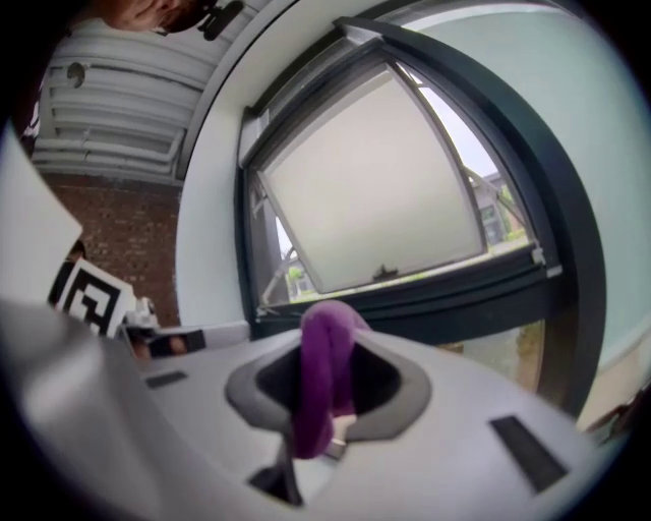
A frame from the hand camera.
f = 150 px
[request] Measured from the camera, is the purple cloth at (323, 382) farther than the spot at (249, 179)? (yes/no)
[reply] no
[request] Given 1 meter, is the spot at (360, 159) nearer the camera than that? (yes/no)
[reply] yes
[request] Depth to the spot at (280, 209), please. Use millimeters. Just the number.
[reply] 752
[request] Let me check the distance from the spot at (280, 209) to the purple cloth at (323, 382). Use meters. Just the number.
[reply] 0.791
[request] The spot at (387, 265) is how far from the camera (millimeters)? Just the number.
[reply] 587
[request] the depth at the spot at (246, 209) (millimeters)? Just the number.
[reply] 618
